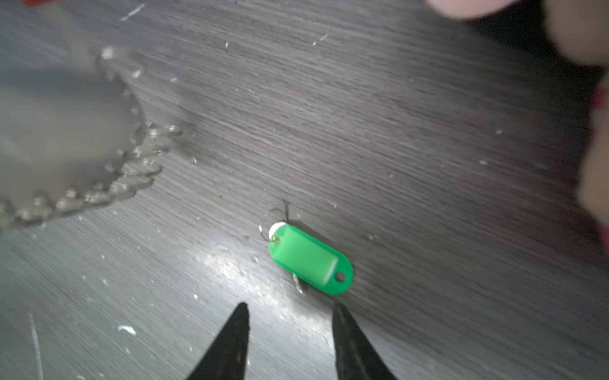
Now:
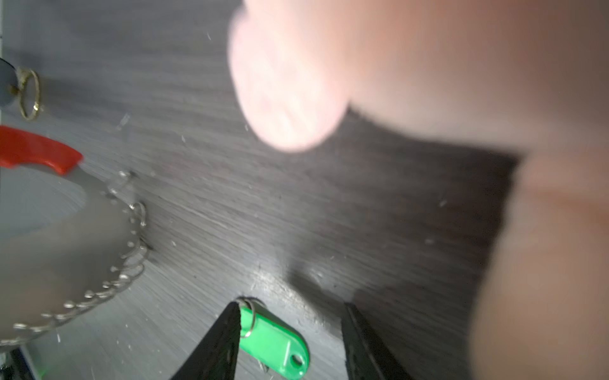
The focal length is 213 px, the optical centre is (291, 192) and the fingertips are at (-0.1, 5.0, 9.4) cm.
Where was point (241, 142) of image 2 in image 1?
[304, 56]
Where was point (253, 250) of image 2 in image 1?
[303, 168]
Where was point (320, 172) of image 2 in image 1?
[390, 95]
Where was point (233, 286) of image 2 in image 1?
[271, 205]
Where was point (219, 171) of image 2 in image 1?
[271, 84]
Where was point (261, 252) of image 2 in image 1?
[312, 170]
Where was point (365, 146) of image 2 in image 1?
[440, 76]
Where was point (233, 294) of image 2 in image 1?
[269, 212]
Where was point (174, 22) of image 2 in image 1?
out of view
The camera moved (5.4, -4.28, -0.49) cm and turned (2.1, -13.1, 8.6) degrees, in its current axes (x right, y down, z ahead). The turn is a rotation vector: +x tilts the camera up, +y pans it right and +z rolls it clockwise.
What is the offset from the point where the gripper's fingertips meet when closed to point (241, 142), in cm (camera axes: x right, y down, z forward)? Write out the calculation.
Match in image 1: (304, 56)
Lens distortion: small
Without the rotation = (304, 56) rotated by (-2.1, 13.1, -8.6) degrees = (333, 59)
Disparity in x = 333 - 241 = 92 px
Pixels from centre = 333 - 291 = 42 px
Depth = (focal length * move right - pixels from centre * move ahead) / disparity = (213 * 5.4 - 42 * (-0.49)) / 92 = (1150.2 - (-20.58)) / 92 = 1170.78 / 92 = 12.7 cm
Right of the camera ~ -3.0 cm
Down from the camera ~ -2.8 cm
Offset = (right, down, depth) - fingertips = (-3.0, -2.8, 12.7) - (-0.1, 5.0, 9.4) = (-2.9, -7.8, 3.3) cm
Between the fingers? no
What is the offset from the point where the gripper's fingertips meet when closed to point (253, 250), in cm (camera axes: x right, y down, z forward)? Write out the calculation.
Match in image 1: (303, 168)
Lens distortion: small
Without the rotation = (303, 168) rotated by (-2.1, 13.1, -8.6) degrees = (350, 170)
Disparity in x = 350 - 253 = 97 px
Pixels from centre = 350 - 291 = 59 px
Depth = (focal length * move right - pixels from centre * move ahead) / disparity = (213 * 5.4 - 59 * (-0.49)) / 97 = (1150.2 - (-28.91)) / 97 = 1179.11 / 97 = 12.2 cm
Right of the camera ~ -2.1 cm
Down from the camera ~ 3.1 cm
Offset = (right, down, depth) - fingertips = (-2.1, 3.1, 12.2) - (-0.1, 5.0, 9.4) = (-2.0, -1.9, 2.8) cm
Between the fingers? no
